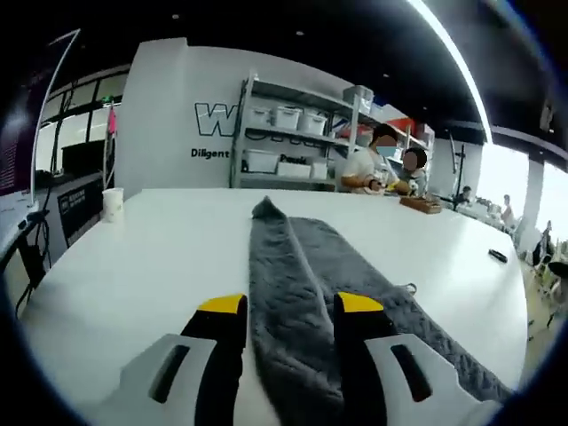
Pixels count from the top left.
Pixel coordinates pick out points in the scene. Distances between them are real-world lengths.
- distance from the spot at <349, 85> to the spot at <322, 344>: 380 cm.
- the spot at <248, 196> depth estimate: 80 cm.
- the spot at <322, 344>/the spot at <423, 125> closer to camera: The spot at <322, 344>.
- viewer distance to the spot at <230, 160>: 244 cm.
